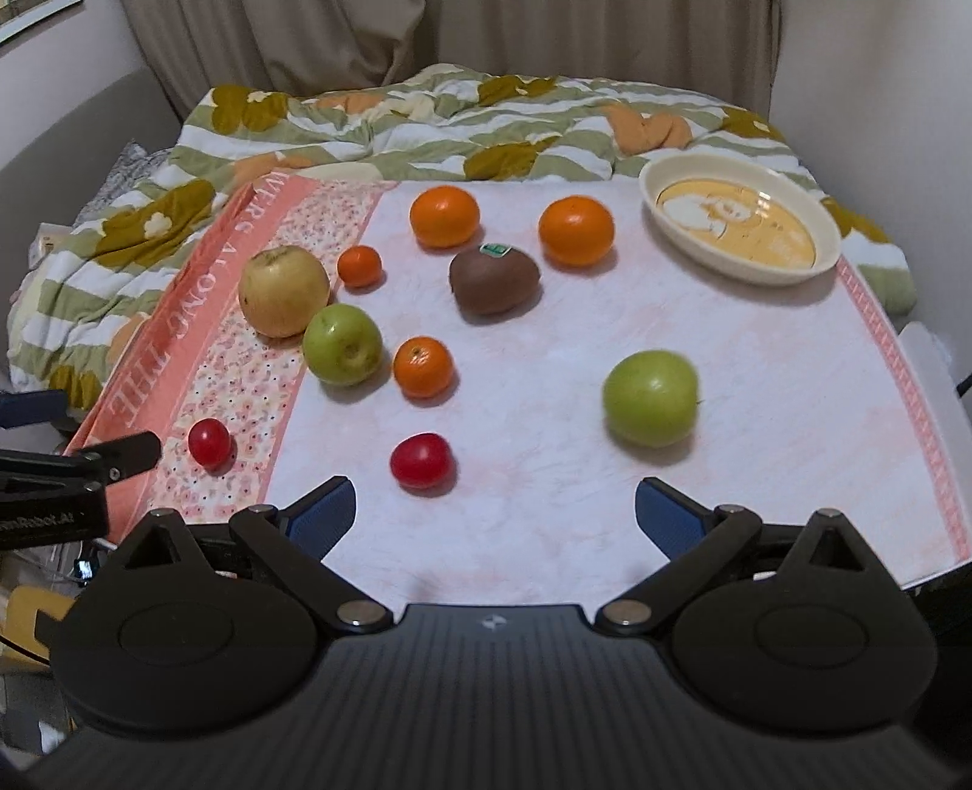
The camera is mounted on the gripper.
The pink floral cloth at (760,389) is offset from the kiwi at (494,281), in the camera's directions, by 0.177 m right, 0.072 m down and 0.034 m back.
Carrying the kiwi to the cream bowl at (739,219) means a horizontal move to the right in the frame.
